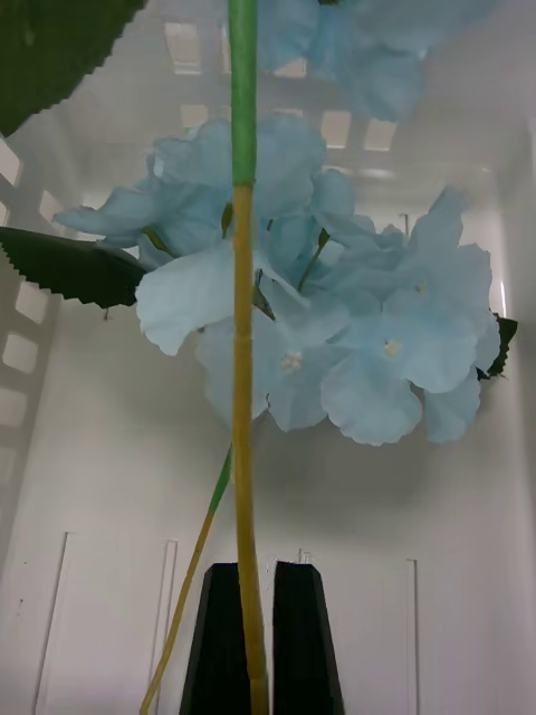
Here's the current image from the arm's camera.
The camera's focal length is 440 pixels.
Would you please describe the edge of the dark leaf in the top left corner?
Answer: Jagged, with small teeth
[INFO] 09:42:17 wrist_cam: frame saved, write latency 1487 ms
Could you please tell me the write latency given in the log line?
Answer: 1487 ms
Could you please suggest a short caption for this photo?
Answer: Artificial flowers in a white basket
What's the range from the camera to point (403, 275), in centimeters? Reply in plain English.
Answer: The image puts point (403, 275) at a depth of 14.7 cm.
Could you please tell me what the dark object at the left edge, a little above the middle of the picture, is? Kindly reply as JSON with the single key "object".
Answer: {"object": "leaf"}
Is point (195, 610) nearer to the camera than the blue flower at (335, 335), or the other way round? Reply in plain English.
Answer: Between point (195, 610) and the blue flower at (335, 335), the nearer to the camera turns out to be the blue flower at (335, 335).
